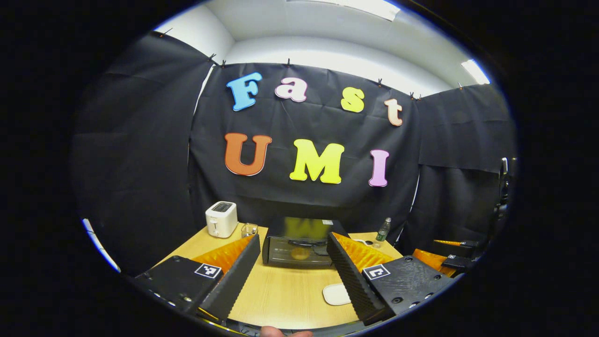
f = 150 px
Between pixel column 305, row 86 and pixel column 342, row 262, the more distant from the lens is pixel column 305, row 86.
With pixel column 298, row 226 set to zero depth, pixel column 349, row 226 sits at 399 millimetres.
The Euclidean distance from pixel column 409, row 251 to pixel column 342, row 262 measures 1229 millimetres.
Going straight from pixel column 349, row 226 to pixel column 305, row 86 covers 1142 millimetres.
